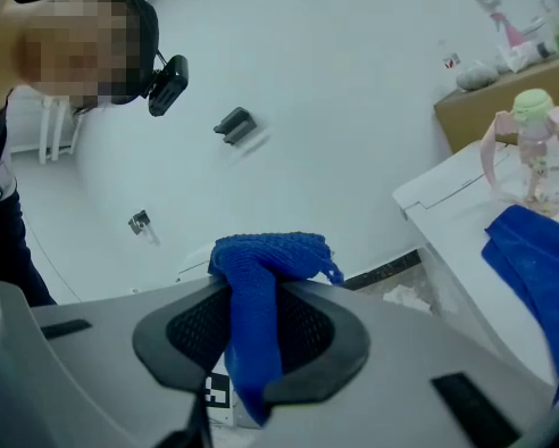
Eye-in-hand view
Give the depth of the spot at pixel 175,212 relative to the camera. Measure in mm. 1064 mm.
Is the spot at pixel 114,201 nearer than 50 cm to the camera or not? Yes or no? No.
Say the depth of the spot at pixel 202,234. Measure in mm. 1073 mm.
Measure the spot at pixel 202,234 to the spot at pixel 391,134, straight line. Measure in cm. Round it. 118 cm.
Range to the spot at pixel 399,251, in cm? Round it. 83 cm.
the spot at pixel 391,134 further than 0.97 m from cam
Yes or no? No.
